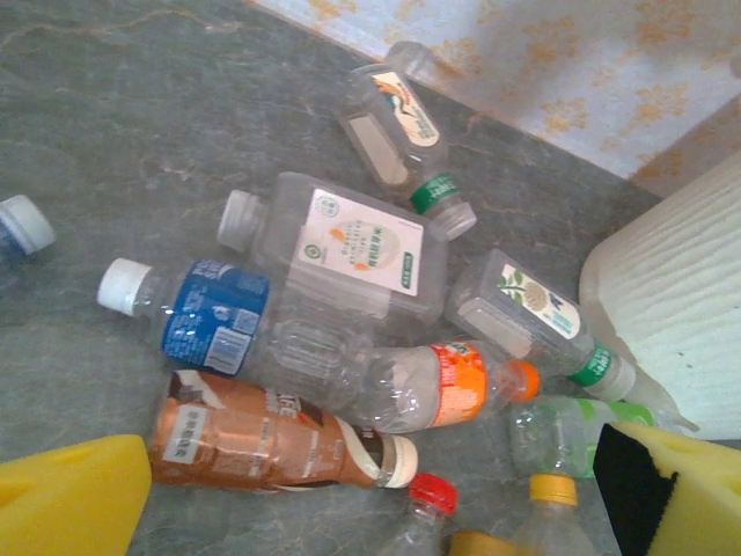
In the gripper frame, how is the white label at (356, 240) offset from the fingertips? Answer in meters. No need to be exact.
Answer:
0.01 m to the left, 0.04 m down, 0.23 m forward
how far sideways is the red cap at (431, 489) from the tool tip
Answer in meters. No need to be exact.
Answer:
0.04 m to the right
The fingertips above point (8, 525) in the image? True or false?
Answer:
true
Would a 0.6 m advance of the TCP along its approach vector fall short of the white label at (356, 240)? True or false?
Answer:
false
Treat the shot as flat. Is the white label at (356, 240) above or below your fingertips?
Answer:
above
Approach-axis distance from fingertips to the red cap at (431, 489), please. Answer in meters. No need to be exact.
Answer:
0.13 m
